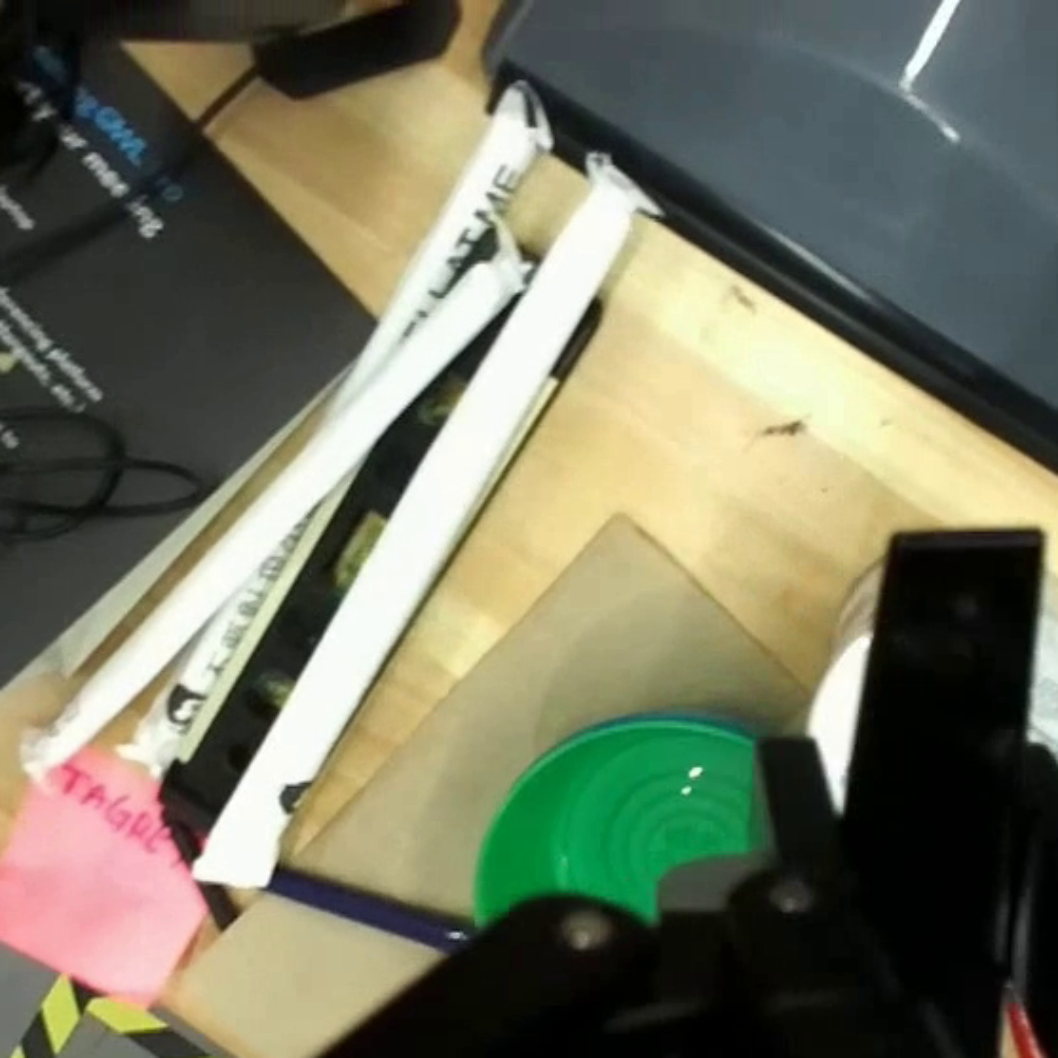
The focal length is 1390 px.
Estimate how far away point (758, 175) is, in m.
0.393
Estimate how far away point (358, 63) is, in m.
0.406
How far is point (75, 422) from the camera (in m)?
0.421
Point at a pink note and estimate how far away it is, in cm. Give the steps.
Pixel: (82, 899)
Edges: (17, 823), (196, 933)
Apparent size = √((196 - 17)² + (933 - 823)²) = 210 px
Physical size ≈ 7.5 cm
Distance from the camera = focal length · physical size / apparent size = 1390 · 7.5 / 210 = 49.6 cm
